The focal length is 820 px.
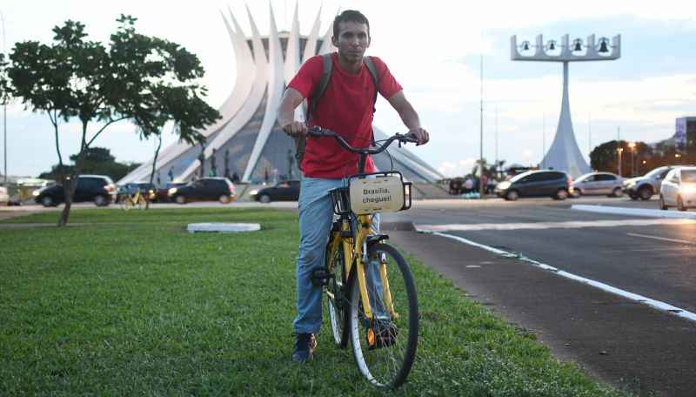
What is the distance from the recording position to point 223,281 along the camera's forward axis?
816 cm

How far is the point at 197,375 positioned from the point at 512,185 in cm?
3907

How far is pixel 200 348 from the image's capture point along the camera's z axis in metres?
5.00

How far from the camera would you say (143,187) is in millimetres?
48062

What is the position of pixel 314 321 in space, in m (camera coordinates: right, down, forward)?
(-0.19, 0.70, 4.66)

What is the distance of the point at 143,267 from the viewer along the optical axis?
9586mm

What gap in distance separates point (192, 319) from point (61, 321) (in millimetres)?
946

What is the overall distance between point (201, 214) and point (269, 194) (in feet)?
55.6

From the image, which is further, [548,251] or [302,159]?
[548,251]

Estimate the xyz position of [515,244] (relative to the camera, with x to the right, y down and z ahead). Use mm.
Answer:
(2725, 743, 13391)

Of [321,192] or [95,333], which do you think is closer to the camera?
[321,192]

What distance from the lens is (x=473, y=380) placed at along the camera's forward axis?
4.02 meters

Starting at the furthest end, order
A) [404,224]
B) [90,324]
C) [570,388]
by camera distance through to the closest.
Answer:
[404,224] > [90,324] > [570,388]

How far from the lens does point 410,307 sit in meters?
3.68

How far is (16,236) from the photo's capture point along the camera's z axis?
16.4 meters

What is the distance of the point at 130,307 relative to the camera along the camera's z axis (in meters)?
6.62

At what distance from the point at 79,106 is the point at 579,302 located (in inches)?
651

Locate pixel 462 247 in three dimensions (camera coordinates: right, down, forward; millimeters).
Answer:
(1792, 770, 12891)

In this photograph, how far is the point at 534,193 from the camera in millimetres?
41844

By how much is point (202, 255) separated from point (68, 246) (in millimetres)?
3130

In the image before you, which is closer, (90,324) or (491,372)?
(491,372)

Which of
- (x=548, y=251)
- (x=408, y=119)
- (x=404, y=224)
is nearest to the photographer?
(x=408, y=119)

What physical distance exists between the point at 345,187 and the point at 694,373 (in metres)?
2.09
